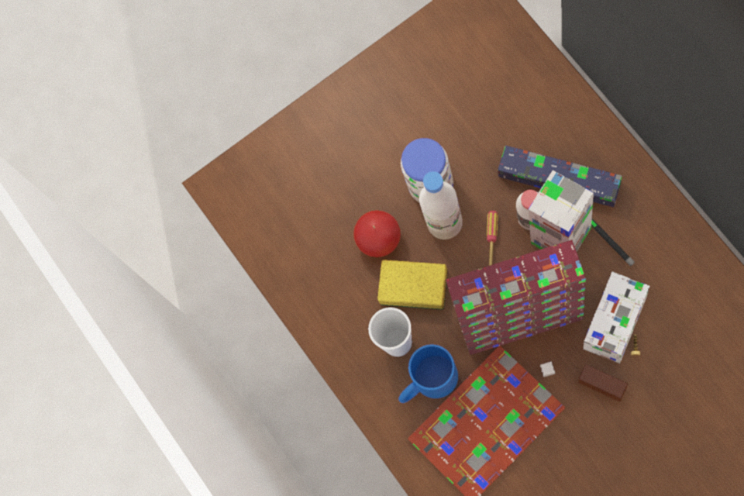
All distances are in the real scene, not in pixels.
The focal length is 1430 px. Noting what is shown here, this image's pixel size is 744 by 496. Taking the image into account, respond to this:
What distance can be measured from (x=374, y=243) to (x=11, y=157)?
49.45 inches

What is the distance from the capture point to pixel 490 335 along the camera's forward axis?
2261mm

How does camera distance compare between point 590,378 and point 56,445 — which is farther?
point 56,445

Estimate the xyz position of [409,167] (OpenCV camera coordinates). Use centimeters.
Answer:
(6.1, -13.1, 231.4)

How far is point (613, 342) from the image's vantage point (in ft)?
7.424

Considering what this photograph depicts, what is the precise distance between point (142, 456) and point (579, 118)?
123.9 cm

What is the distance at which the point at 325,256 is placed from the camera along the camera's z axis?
2.437m

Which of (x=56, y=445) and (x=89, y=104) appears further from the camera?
(x=89, y=104)

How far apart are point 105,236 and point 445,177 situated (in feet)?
3.685

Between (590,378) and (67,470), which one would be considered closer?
(590,378)

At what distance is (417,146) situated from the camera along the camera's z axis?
7.616 ft

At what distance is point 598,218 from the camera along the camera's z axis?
7.850 feet

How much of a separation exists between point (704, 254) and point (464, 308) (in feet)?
1.626

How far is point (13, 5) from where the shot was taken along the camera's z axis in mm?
3386

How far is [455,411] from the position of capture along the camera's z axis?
7.642ft

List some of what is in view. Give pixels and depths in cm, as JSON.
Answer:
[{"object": "box", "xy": [615, 317], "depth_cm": 227.3}, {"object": "sponge", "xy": [412, 284], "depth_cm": 236.9}]

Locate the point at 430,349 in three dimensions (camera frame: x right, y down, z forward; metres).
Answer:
(0.095, 0.165, 2.313)

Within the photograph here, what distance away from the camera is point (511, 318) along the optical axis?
2188 millimetres
